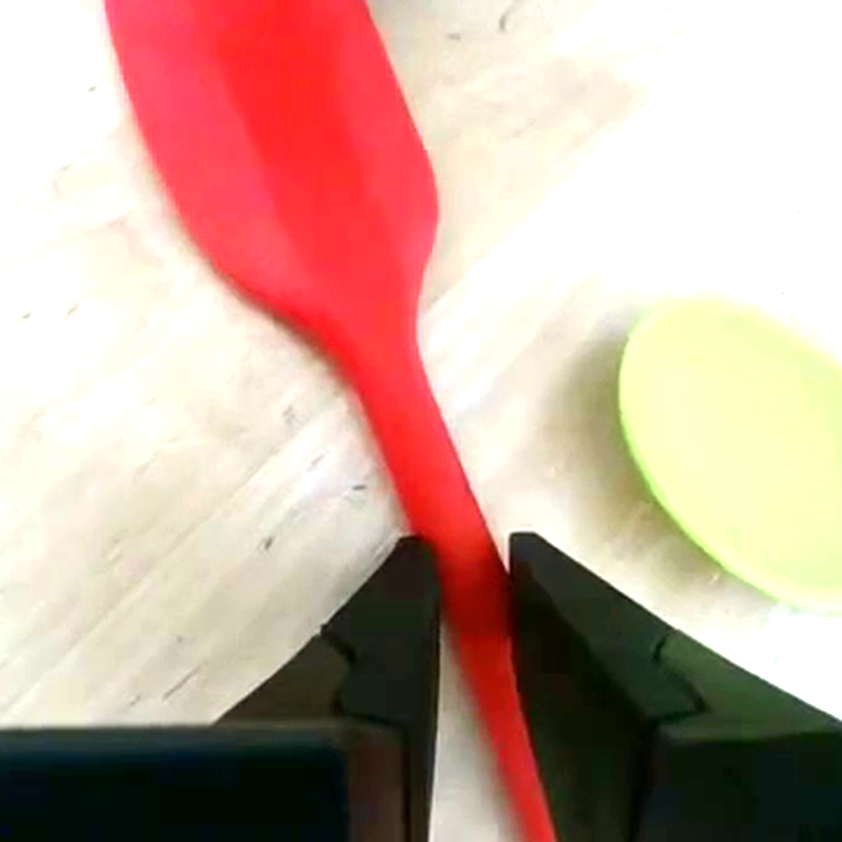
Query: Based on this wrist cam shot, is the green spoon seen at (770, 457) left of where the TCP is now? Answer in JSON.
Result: {"value": false}
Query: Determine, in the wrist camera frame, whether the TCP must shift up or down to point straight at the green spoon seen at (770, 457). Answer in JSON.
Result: {"value": "up"}
